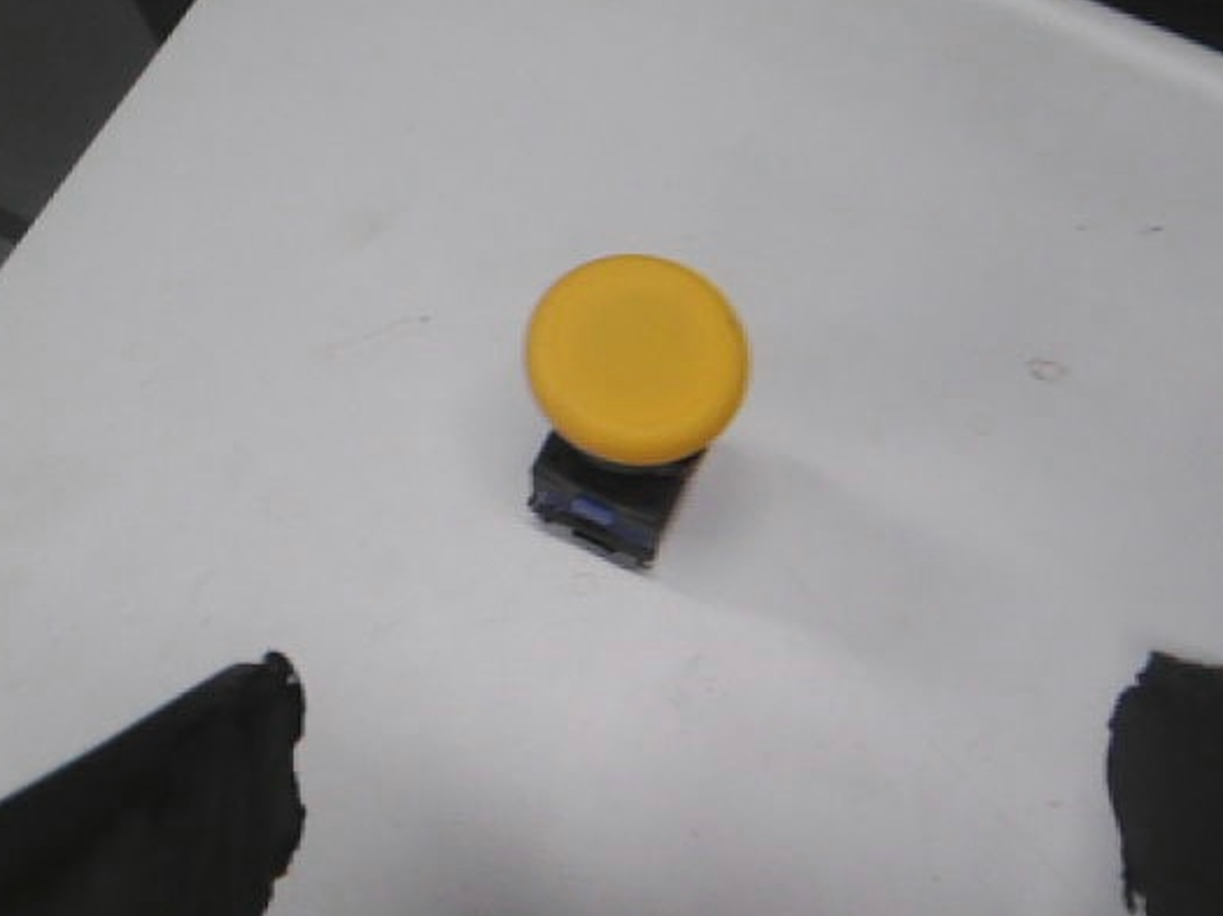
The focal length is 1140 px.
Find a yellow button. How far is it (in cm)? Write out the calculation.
Position in the image: (637, 353)
Edges: (527, 360), (746, 360)
Apparent size = 746 − 527 = 219 px
Real size ≈ 3.6 cm
Depth = focal length × real size ÷ apparent size = 1140 × 3.6 ÷ 219 = 18.7 cm
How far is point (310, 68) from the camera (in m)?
0.285
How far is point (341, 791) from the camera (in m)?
0.231
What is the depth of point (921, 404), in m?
0.275
